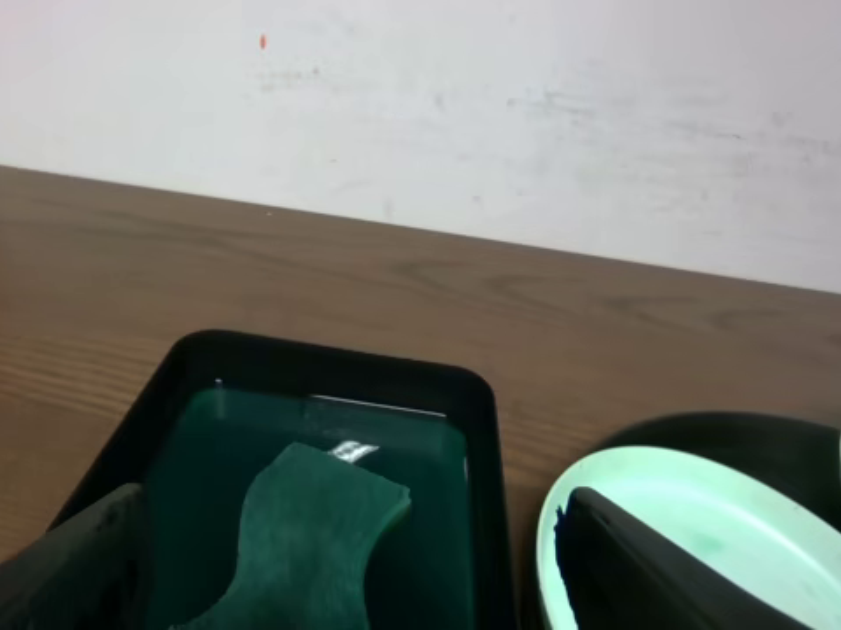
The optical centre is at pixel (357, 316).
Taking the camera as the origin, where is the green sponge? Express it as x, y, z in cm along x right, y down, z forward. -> -1.7, 8.8, 25.7
